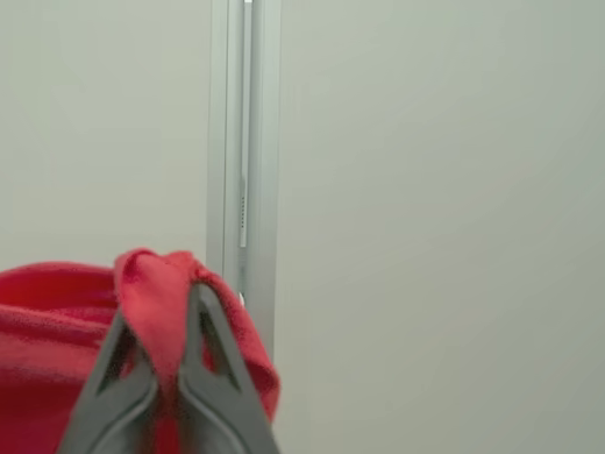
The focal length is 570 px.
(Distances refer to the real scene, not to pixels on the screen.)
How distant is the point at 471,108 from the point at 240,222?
0.25 meters

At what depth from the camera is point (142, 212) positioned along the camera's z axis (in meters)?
0.62

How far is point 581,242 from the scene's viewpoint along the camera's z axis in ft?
1.97

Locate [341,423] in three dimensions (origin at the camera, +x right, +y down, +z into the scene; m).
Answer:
(0.037, 0.198, 0.596)

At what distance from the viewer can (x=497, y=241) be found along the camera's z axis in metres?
0.60

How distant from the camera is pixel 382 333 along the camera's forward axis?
603 millimetres

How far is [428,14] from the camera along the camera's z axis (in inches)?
24.69

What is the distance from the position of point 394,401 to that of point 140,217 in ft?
1.06

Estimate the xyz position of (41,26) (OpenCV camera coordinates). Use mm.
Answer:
(-311, -245, 650)

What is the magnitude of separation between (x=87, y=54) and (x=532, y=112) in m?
0.47

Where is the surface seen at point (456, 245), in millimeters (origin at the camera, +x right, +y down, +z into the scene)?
(143, 18, 606)

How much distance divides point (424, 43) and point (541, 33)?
10.4 centimetres

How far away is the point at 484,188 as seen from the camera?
609mm

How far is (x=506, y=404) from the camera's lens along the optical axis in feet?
1.93

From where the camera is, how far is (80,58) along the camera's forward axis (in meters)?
0.64

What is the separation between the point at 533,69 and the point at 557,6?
63 mm

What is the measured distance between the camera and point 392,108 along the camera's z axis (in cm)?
62.2

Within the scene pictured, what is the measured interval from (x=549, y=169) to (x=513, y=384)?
20.4cm
